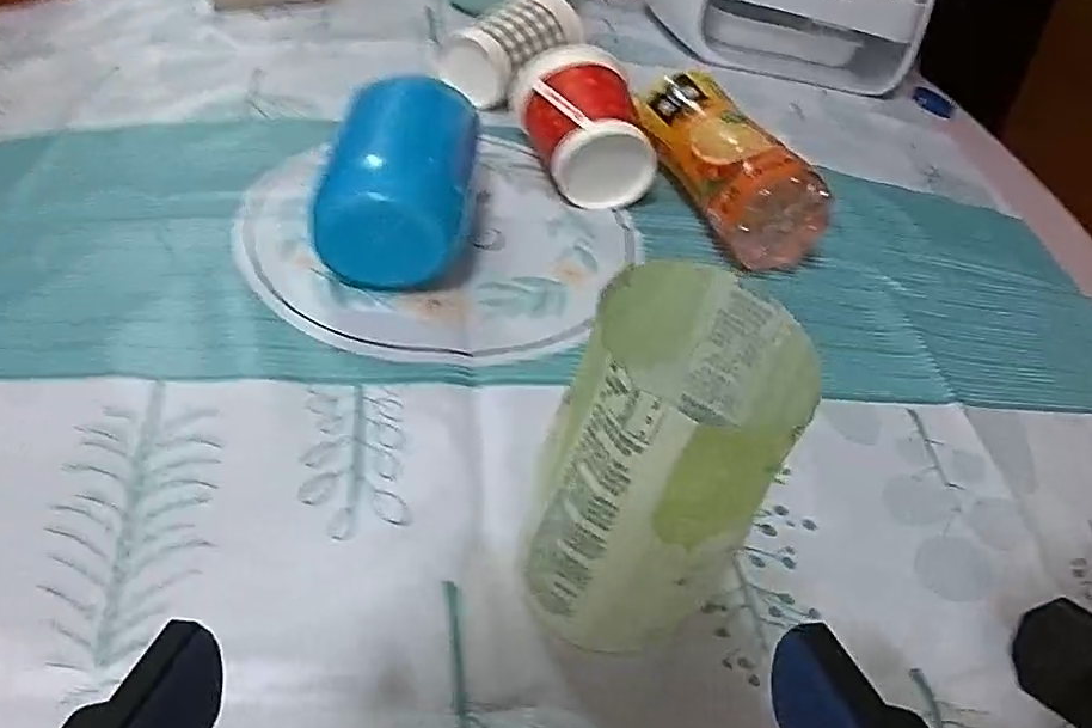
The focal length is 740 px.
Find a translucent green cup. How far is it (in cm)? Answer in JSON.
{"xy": [667, 459], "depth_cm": 15.6}
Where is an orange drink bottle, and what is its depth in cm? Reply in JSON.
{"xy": [732, 169], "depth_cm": 33.6}
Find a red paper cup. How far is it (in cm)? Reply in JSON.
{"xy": [586, 130], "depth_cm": 34.4}
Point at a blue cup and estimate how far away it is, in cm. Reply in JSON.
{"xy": [394, 181], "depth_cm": 28.6}
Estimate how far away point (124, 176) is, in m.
0.37
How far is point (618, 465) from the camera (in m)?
0.17
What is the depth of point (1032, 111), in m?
1.60
